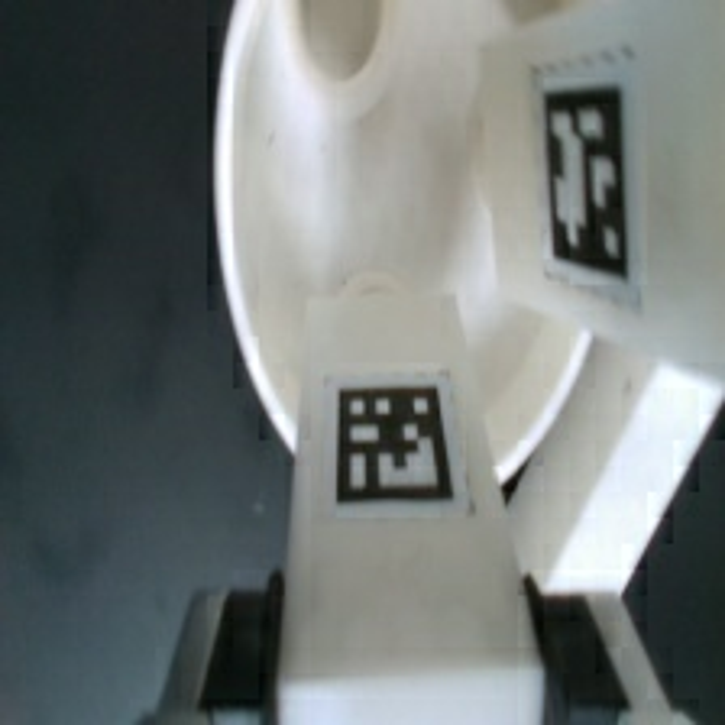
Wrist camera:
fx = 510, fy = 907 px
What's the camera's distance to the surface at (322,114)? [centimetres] 15 cm
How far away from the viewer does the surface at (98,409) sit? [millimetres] 155 mm
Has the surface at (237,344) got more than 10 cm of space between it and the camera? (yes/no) Yes
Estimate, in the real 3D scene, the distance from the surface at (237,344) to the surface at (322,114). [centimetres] 5 cm
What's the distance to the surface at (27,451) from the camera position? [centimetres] 15 cm
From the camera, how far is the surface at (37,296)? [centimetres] 15 cm
